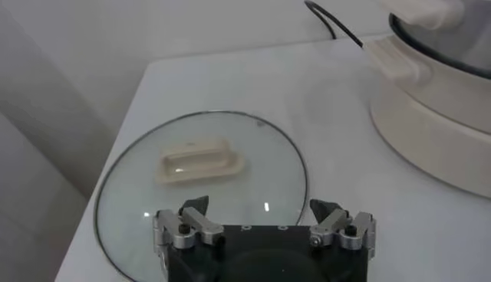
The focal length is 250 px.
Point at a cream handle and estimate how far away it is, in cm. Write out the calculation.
Pixel: (200, 160)
Edges: (158, 166), (240, 154)
Apparent span = √((240 - 158)² + (166 - 154)²) = 83 px
True span ≈ 10.5 cm
Distance from the camera = focal length × true span / apparent span = 250 × 10.5 / 83 = 31.6 cm
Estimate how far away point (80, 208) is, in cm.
69.7
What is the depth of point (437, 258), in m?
0.257
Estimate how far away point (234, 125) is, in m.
0.411
